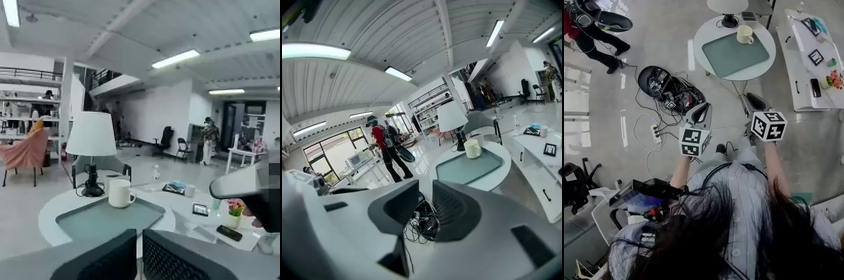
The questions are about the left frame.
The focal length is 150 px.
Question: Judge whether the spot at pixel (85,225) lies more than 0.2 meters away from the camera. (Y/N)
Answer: Y.

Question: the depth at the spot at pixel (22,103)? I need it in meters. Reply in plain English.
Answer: Along the camera's viewing axis, the spot at pixel (22,103) is 2.85 meters out.

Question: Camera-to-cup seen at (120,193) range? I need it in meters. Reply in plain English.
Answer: The distance between the camera and the cup seen at (120,193) comes out to 0.54 meters.

